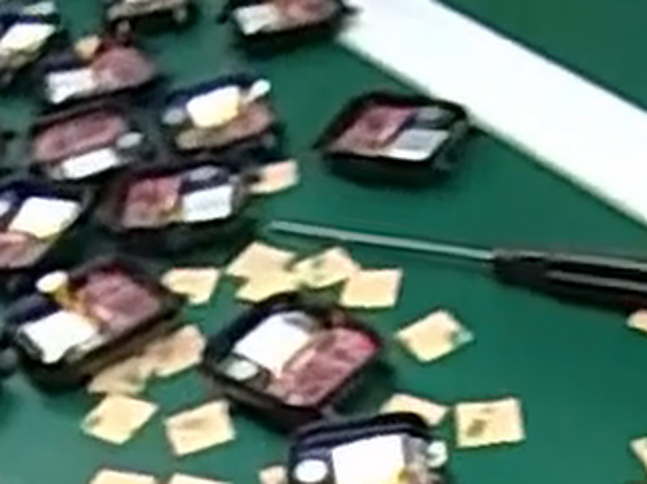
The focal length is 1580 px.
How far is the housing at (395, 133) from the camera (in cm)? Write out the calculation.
Edge pixels: (331, 122), (465, 133)
Real size ≈ 4.3 cm
Apparent size = √((465 − 331)² + (133 − 122)²) = 134 px
Distance = focal length × real size ÷ apparent size = 1580 × 4.3 ÷ 134 = 50.7 cm
